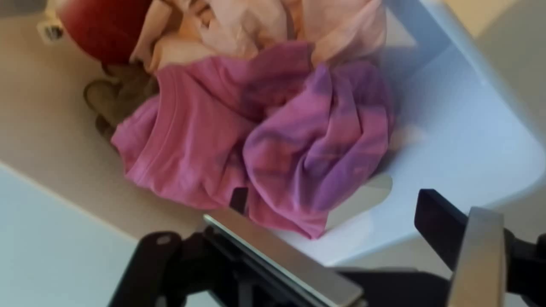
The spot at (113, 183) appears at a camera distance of 29 cm.
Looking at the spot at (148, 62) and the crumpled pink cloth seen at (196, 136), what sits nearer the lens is the crumpled pink cloth seen at (196, 136).
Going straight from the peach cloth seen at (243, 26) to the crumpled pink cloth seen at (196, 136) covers 9 cm.
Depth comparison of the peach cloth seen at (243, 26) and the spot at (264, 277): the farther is the peach cloth seen at (243, 26).
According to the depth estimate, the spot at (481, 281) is 8 cm from the camera.
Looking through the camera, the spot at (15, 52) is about 30 cm away.
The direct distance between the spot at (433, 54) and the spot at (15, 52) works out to 39 cm.
